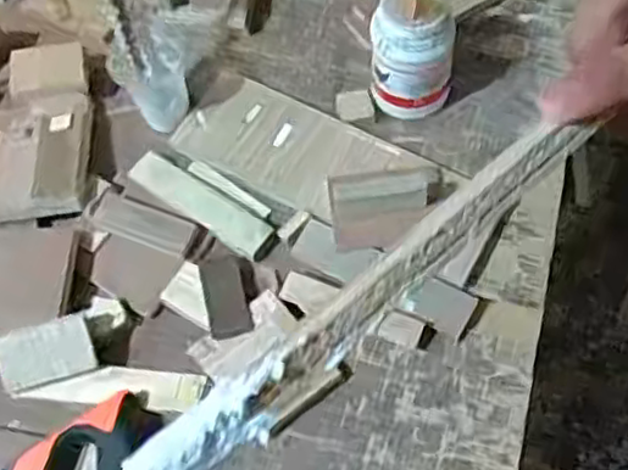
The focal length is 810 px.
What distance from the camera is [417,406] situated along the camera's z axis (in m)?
0.701

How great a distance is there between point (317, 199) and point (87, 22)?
0.373 metres

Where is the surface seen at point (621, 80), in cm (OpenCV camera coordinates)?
(9.5, -4.7, 24.3)

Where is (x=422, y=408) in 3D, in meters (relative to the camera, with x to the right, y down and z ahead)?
(0.094, 0.149, 0.700)

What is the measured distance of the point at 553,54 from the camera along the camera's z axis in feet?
2.813

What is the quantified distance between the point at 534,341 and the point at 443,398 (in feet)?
0.319

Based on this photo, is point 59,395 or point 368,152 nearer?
point 59,395

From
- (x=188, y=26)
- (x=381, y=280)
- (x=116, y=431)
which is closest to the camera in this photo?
(x=381, y=280)

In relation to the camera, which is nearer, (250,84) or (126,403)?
(126,403)

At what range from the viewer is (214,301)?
73.9 centimetres

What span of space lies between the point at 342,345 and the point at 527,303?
0.545 m

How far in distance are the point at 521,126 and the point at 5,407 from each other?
0.553 metres

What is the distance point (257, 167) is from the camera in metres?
0.804

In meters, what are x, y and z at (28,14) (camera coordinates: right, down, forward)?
(-0.315, -0.246, 0.928)

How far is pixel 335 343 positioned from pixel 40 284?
60.9cm

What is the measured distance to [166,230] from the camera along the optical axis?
0.779 m

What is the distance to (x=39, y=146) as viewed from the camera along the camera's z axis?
2.665 feet

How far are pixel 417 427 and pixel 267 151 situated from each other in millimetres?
304

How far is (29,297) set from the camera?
0.763 meters

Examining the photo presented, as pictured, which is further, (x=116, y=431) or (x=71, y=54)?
(x=71, y=54)

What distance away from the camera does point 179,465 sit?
19.6cm

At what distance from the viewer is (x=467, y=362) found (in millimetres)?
714

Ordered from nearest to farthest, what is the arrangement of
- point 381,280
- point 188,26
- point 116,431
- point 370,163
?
point 381,280 < point 116,431 < point 370,163 < point 188,26
